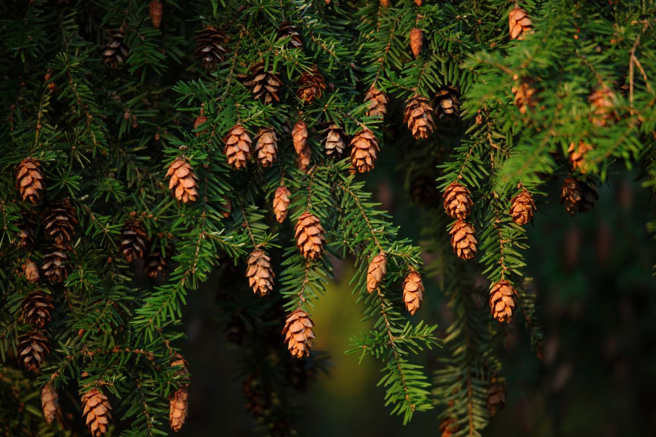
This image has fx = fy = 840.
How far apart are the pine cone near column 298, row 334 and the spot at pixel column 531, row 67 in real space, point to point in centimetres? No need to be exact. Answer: 15 cm.
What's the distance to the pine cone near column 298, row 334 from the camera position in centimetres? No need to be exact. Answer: 38 cm.
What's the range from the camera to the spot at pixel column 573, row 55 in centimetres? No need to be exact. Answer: 35 cm.
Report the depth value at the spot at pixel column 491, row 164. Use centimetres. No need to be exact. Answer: 39 cm.
